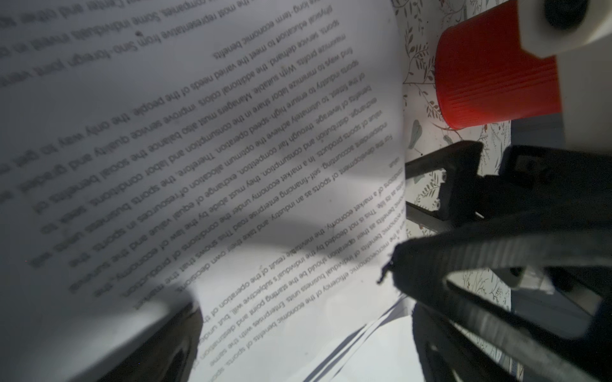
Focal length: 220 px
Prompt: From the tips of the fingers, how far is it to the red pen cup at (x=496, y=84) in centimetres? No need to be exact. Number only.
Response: 24

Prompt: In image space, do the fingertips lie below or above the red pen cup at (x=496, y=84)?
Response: below

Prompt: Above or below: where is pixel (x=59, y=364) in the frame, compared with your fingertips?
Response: below

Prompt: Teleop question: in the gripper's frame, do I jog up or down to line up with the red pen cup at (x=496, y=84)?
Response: up

